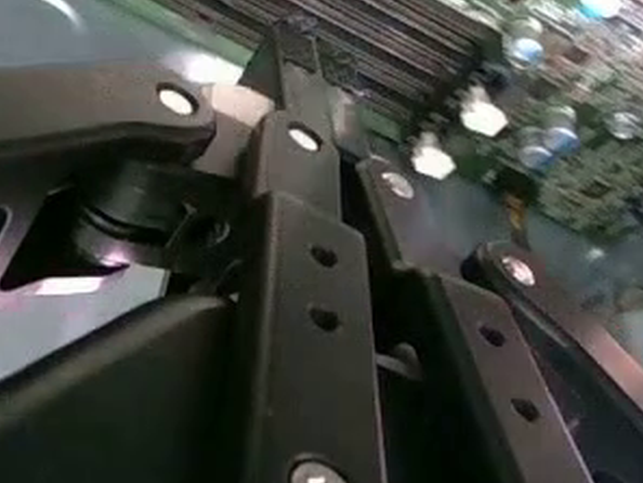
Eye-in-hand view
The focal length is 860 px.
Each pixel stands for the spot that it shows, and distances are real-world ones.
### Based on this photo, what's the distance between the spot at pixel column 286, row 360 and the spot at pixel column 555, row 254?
approx. 204 millimeters

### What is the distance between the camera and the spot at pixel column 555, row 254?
approx. 267 millimeters

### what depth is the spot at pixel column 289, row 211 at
approx. 96 millimeters

